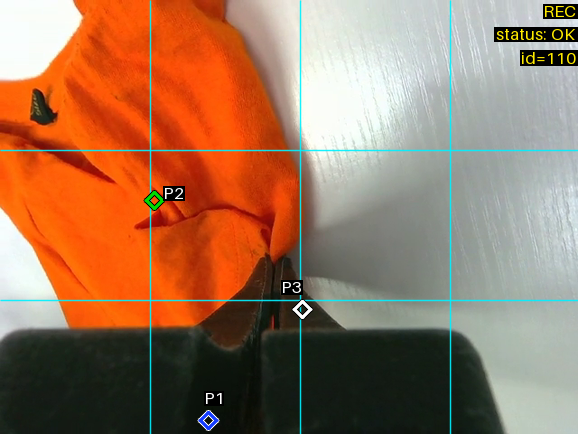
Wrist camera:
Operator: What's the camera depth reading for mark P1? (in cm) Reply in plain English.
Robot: It's roughly 4.3 centimeters from the lens.
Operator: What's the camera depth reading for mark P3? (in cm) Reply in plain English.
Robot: It's about 8.9 centimeters away.
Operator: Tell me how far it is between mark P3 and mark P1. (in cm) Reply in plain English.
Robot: I'd say 4.8 centimeters.
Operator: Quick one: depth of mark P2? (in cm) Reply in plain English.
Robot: Close to 16.4 centimeters.
